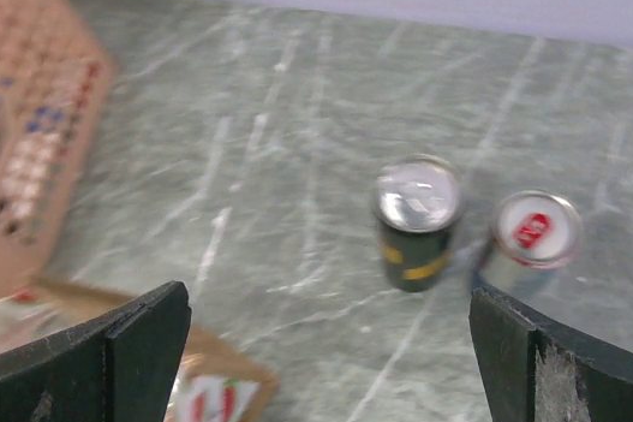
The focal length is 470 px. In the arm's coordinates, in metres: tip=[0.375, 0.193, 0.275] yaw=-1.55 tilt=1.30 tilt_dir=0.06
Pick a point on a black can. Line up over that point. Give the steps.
Black can: at (417, 224)
Where the gripper would land: (380, 384)
Error right in the image ≈ 0.031 m
Error up in the image ≈ 0.077 m
Image right, in the arm's axes = (cos(yaw), sin(yaw)) = (cos(-1.55), sin(-1.55)) = (0.021, -1.000)
Image up, in the arm's axes = (-sin(yaw), cos(yaw)) = (1.000, 0.021)
Move = error right × image right + error up × image up = 0.031 × (0.021, -1.000) + 0.077 × (1.000, 0.021) = (0.078, -0.029) m
Goal = tip + move = (0.375, 0.193) + (0.078, -0.029) = (0.453, 0.164) m
Length of the move = √(0.078² + (-0.029)²) = 0.083 m
Already lined up (within 0.02 m)? 0.083 ≥ 0.02, so no
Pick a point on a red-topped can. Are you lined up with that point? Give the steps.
Red-topped can: at (531, 242)
Where the gripper would land: (380, 384)
Error right in the image ≈ 0.099 m
Error up in the image ≈ 0.068 m
Image right, in the arm's axes = (cos(yaw), sin(yaw)) = (cos(-1.55), sin(-1.55)) = (0.021, -1.000)
Image up, in the arm's axes = (-sin(yaw), cos(yaw)) = (1.000, 0.021)
Move = error right × image right + error up × image up = 0.099 × (0.021, -1.000) + 0.068 × (1.000, 0.021) = (0.070, -0.098) m
Goal = tip + move = (0.375, 0.193) + (0.070, -0.098) = (0.445, 0.095) m
Length of the move = √(0.070² + (-0.098)²) = 0.120 m
Lined up (within 0.02 m)? 0.120 ≥ 0.02, so no
